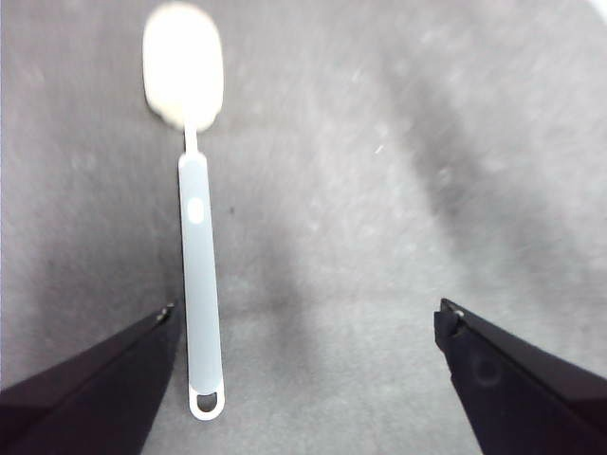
Question: Would the gripper still be short of the cup brush at [196, 246] after advancing 5 cm in the direction it points?
Answer: Yes

Question: Which side would I find the cup brush at [196, 246] on relative to my fingers, left or right?
Answer: left

